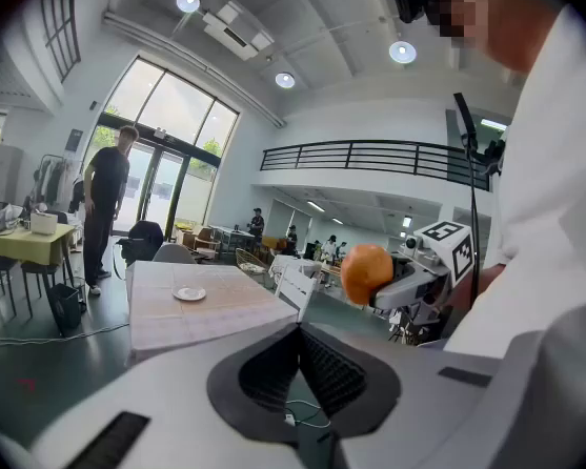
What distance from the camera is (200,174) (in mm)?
4174

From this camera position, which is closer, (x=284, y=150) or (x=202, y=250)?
(x=202, y=250)

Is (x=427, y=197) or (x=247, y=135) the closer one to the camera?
(x=427, y=197)

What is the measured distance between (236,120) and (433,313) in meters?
6.01

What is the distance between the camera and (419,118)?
2.57m

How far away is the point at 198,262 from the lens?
313.2 centimetres

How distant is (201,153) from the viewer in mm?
3933

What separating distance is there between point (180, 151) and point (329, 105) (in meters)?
4.41

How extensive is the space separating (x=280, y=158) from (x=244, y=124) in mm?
1635

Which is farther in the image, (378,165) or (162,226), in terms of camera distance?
(162,226)

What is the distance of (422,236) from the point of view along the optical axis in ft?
0.67

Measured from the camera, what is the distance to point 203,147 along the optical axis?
397.2 centimetres

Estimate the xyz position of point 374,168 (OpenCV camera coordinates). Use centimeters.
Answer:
(176.7, -147.6, 314.7)

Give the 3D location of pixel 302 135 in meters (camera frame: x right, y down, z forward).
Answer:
(0.270, -3.062, 4.468)

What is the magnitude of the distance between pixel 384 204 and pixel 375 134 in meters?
1.84

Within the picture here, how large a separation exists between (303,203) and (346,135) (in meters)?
3.41

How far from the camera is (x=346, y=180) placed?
3380 mm

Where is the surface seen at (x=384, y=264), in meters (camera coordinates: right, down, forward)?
(0.104, 0.033, 0.163)

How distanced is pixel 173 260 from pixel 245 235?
2894 millimetres

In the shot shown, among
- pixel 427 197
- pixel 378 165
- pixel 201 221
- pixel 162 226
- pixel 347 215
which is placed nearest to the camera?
pixel 427 197

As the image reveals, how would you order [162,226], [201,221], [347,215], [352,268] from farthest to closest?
[347,215]
[201,221]
[162,226]
[352,268]

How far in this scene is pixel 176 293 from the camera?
576mm

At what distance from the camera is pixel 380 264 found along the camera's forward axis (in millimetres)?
161
